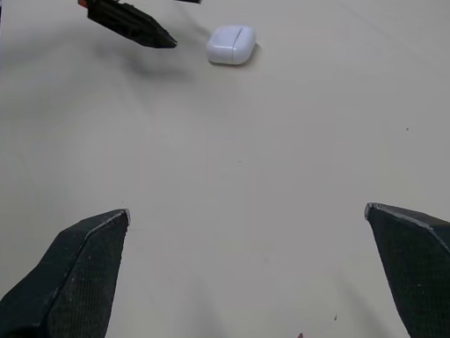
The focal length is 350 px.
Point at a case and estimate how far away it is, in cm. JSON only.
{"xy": [230, 44], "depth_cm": 31.8}
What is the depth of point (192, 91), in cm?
31.1
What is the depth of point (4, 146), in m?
0.278
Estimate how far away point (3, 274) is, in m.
0.208
